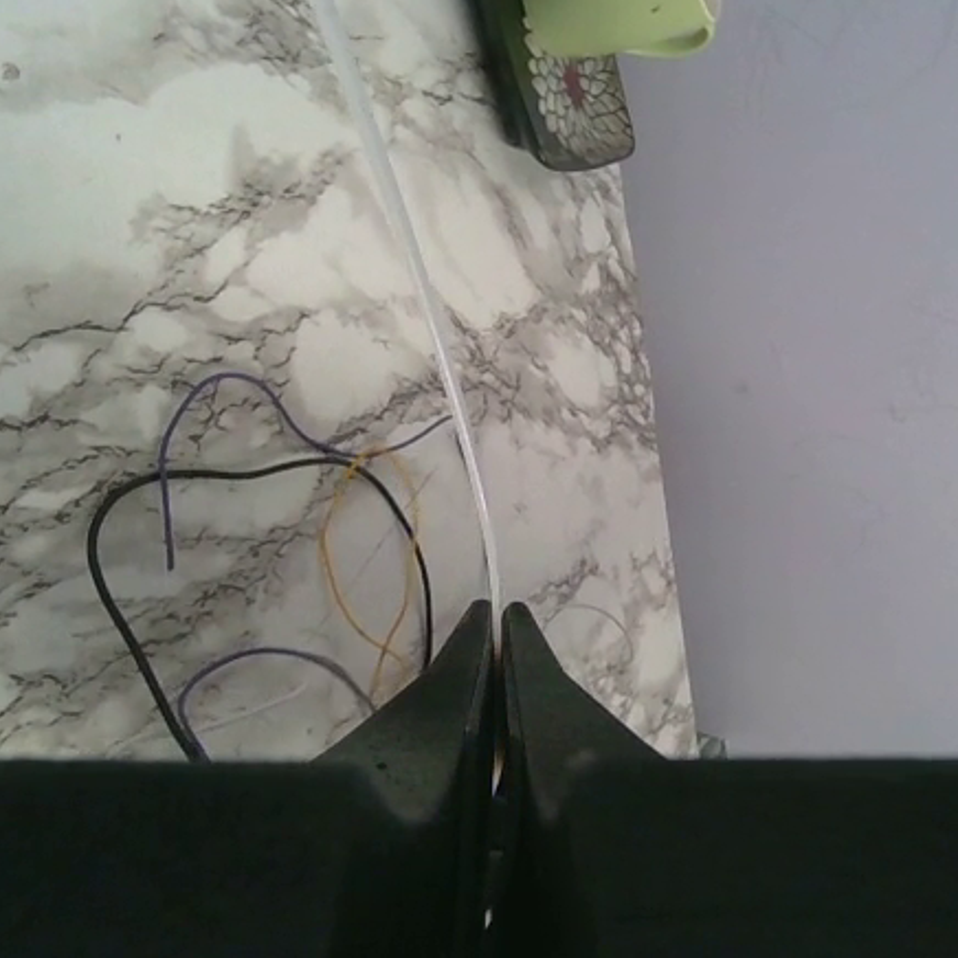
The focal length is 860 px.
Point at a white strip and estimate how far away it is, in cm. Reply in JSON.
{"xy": [341, 53], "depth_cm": 36.7}
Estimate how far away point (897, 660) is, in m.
0.72
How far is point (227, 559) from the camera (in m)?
0.28
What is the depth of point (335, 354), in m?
0.34
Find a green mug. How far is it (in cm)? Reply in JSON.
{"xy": [576, 16], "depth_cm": 50.9}
